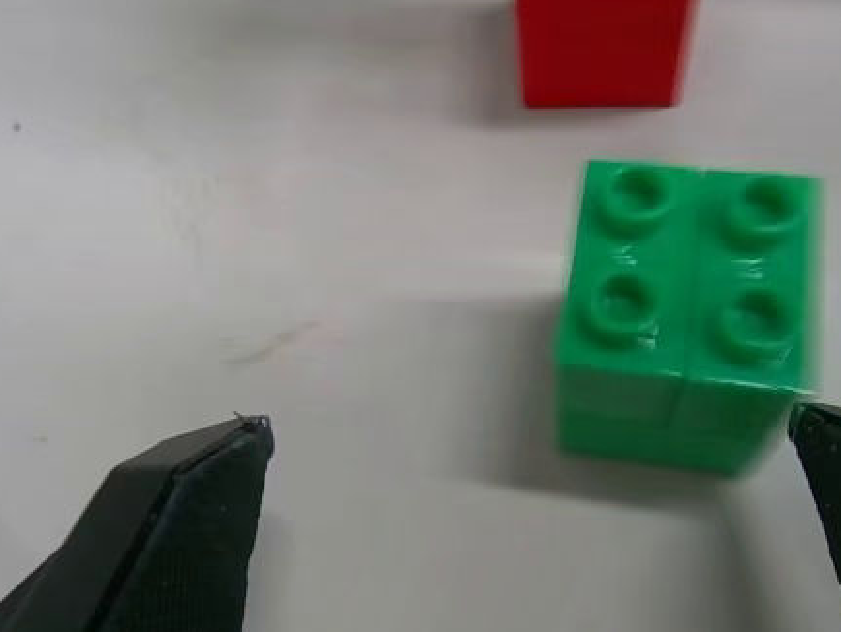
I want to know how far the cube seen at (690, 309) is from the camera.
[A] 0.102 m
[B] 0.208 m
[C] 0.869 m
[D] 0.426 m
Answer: A
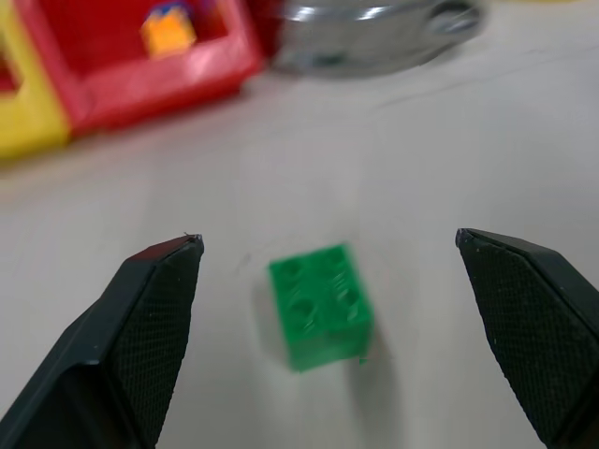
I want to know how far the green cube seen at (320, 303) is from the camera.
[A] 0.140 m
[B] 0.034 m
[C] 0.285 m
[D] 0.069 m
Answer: A
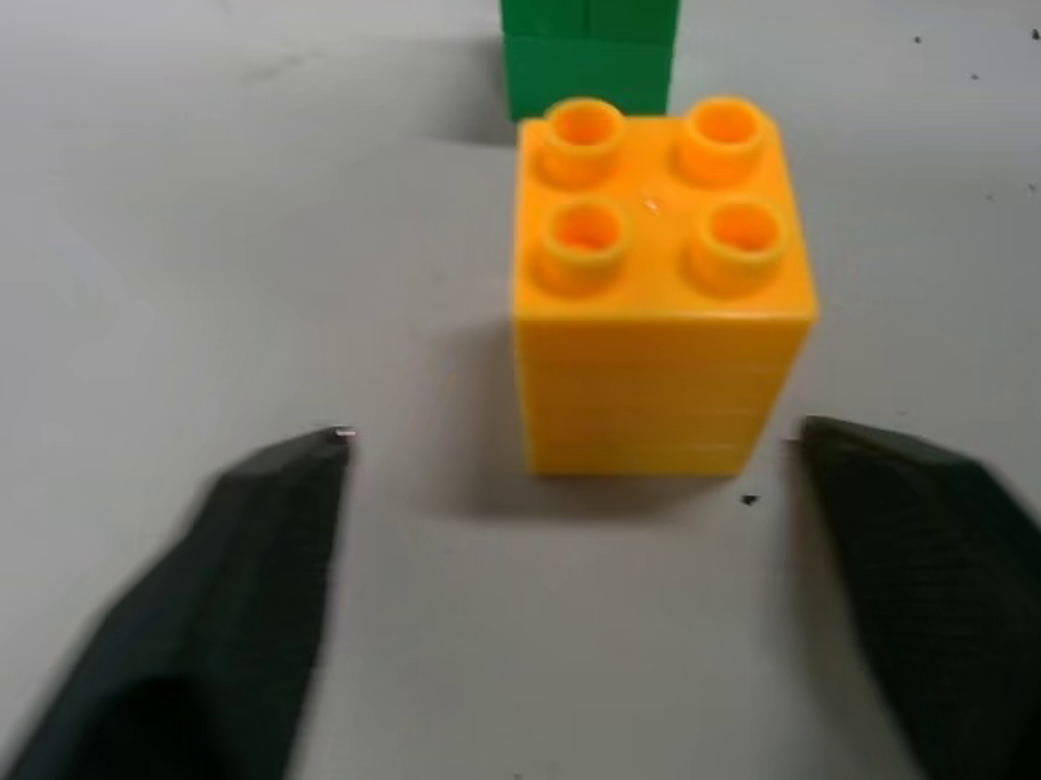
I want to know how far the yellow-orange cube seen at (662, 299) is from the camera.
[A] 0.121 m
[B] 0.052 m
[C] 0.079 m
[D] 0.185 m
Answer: C
